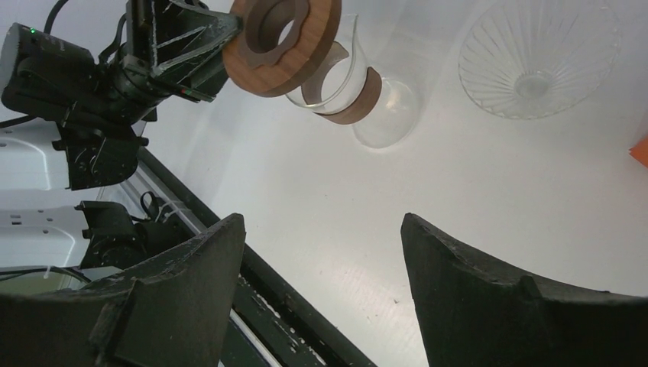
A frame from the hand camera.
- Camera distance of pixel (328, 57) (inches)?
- 9 inches.
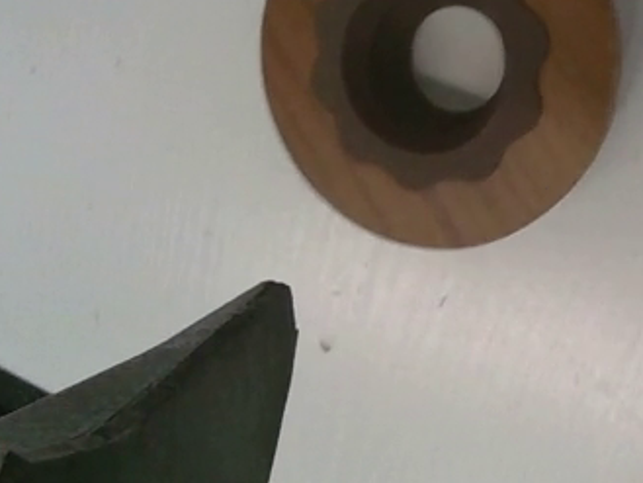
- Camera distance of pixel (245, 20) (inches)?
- 11 inches.
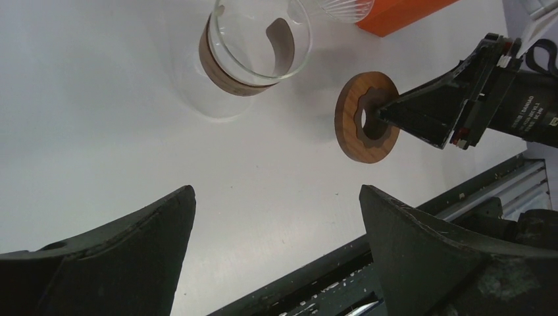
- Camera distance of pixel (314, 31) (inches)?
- 14 inches.
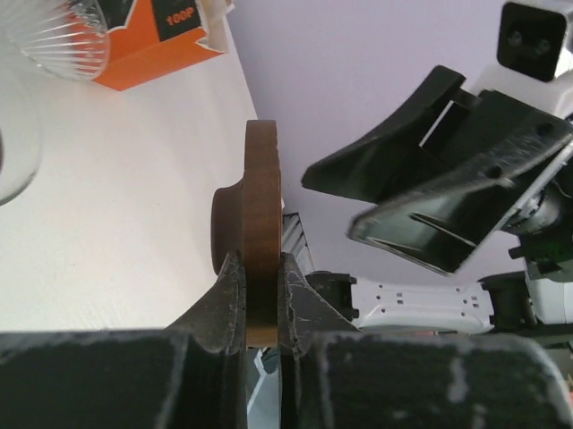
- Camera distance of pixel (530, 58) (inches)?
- 9 inches.
